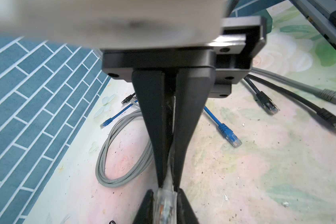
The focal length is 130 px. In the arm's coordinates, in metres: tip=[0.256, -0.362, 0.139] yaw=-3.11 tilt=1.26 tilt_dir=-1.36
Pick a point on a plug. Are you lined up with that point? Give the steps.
Plug: at (164, 206)
Spot straight below the gripper: (162, 193)
Offset right in the image ≈ 0.007 m
Offset up in the image ≈ -0.009 m
Image right, in the arm's axes = (cos(yaw), sin(yaw)) = (cos(-3.11), sin(-3.11)) = (-1.000, -0.032)
Image up, in the arm's axes = (-sin(yaw), cos(yaw)) = (0.032, -1.000)
Move = offset right × image right + offset up × image up = 0.007 × (-1.000, -0.032) + (-0.009) × (0.032, -1.000) = (-0.007, 0.009) m
New position = tip + move = (0.256, -0.362) + (-0.007, 0.009) = (0.249, -0.353) m
Length of the move = √((-0.007)² + 0.009²) = 0.011 m
Lined up (within 0.02 m)? 0.011 < 0.02, so yes
